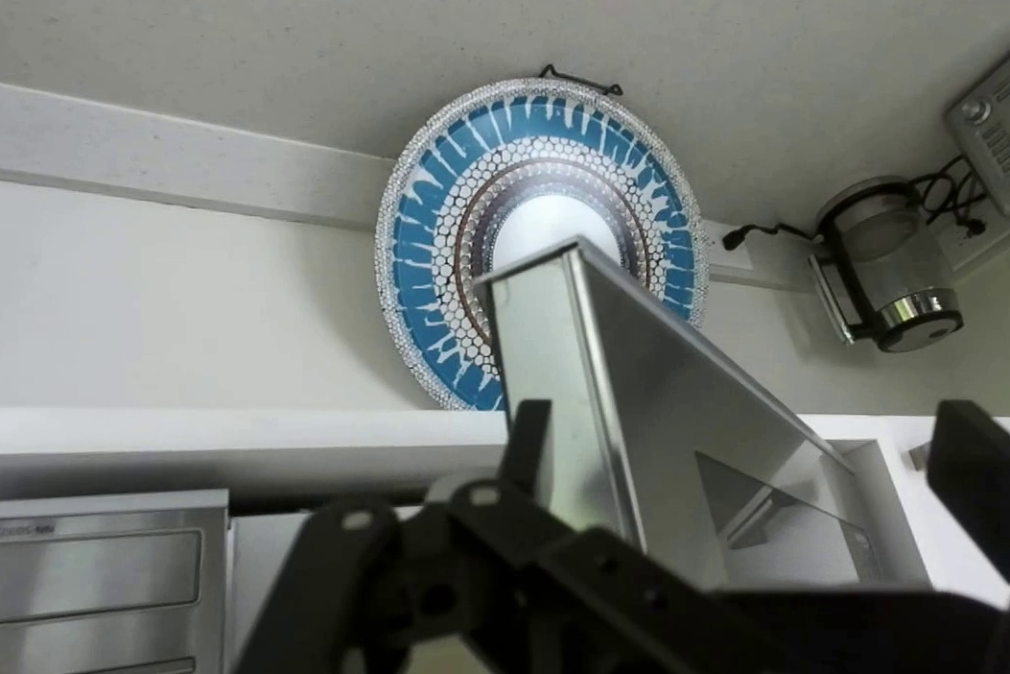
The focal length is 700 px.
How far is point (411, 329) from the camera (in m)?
0.742
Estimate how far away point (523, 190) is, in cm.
79.7
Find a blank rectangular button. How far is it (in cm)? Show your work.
Position in the image: (96, 574)
Opposite edges: (90, 539), (95, 612)
Apparent size = √((95 − 90)² + (612 − 539)²) = 73 px
Actual size ≈ 2.7 cm
Distance from the camera = focal length × actual size / apparent size = 700 × 2.7 / 73 = 25.9 cm
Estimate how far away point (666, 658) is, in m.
0.075
